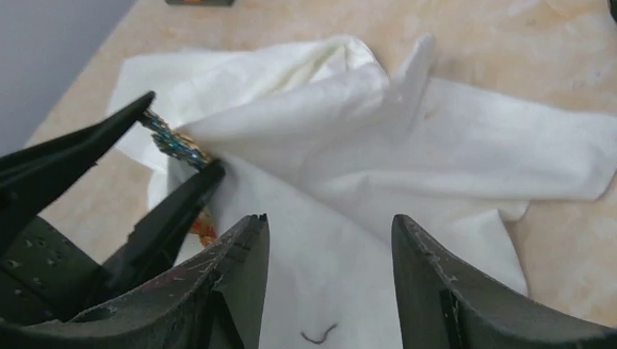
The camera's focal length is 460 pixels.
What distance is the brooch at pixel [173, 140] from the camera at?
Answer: Around 22.0 centimetres.
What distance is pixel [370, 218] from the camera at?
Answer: Around 31.2 centimetres.
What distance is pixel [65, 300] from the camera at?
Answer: Around 19.7 centimetres.
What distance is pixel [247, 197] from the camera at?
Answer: Around 24.8 centimetres.
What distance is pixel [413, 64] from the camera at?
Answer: Around 34.2 centimetres.
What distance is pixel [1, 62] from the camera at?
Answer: Around 64.5 centimetres.
